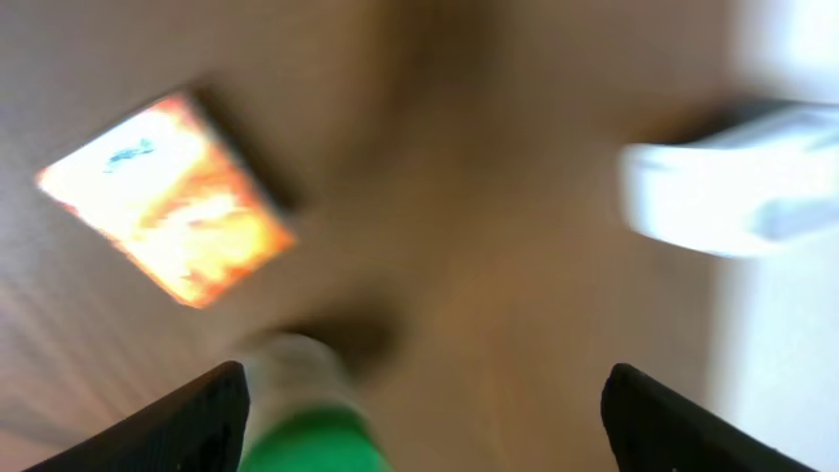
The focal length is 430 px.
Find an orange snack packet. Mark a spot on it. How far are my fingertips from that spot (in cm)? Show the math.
Where the fingertips would meet: at (418, 387), depth ≈ 9.5 cm
Orange snack packet: at (155, 184), depth ≈ 18.0 cm
Forward = object depth − fingertip depth = 18.0 − 9.5 = 8.5 cm
Right of the fingertips ≈ -11.3 cm
Down from the fingertips ≈ -5.6 cm
Distance = √(forward² + right² + down²) = √(8.5² + (-11.3)² + (-5.6)²) = 15.2 cm
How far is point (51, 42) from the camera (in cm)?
15.8
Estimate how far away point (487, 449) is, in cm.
38.7
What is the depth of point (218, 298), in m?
0.22
